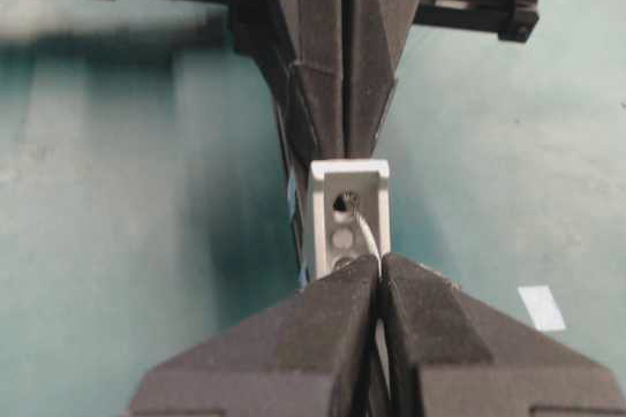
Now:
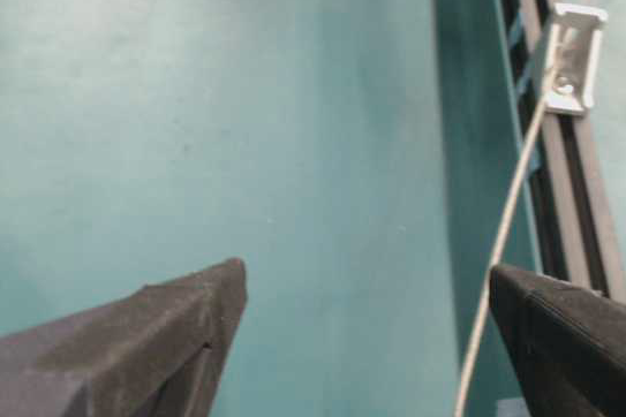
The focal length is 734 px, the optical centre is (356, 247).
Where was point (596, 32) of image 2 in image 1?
[381, 193]
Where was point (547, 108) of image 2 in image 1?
hidden
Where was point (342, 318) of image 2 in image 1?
out of view
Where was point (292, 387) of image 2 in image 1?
out of view
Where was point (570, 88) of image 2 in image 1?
hidden
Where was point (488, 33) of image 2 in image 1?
[278, 194]
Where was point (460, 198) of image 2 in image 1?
out of view
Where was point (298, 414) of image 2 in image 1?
out of view
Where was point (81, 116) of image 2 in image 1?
out of view
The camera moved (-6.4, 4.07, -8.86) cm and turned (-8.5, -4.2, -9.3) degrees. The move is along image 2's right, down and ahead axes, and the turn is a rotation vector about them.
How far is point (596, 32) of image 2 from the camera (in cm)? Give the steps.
In image 1: (381, 193)
Lens distortion: small
With the camera's turn undone = (381, 193) rotated by (8.5, 4.2, 9.3) degrees = (454, 91)
Shift in x = 454 − 596 = -142 px
Pixels from centre = 454 − 356 = 98 px
Depth = (focal length × move right − pixels from centre × move ahead) / shift = (734 × (-6.4) − 98 × (-8.86)) / (-142) = (-4697.6 − (-868.28)) / (-142) = -3829.32 / (-142) = 27.0 cm
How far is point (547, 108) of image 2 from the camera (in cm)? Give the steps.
In image 1: hidden, so can't triangulate
Estimated depth ≈ 26.9 cm
